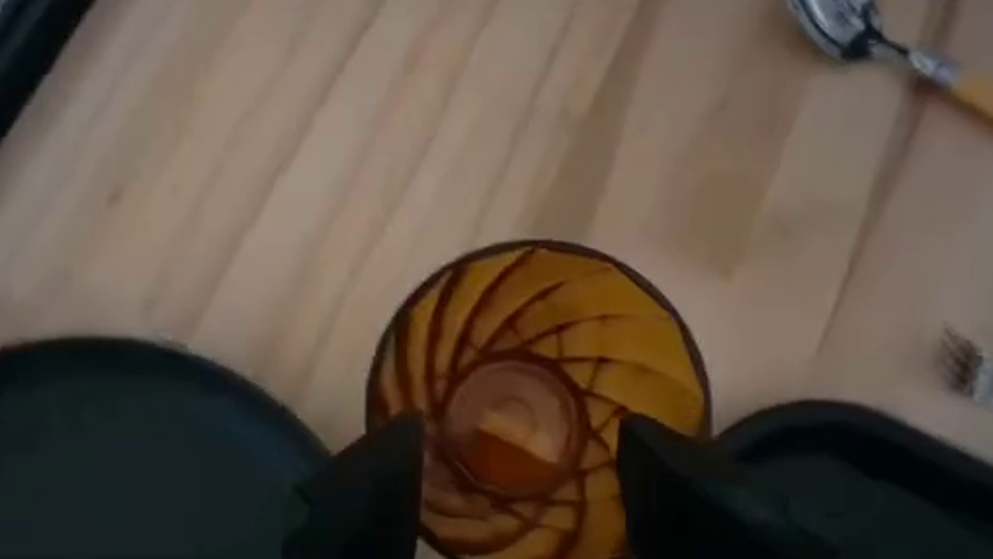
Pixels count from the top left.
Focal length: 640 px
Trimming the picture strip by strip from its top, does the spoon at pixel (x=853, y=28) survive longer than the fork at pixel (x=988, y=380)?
no
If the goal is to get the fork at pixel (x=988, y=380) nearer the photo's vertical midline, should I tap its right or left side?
right
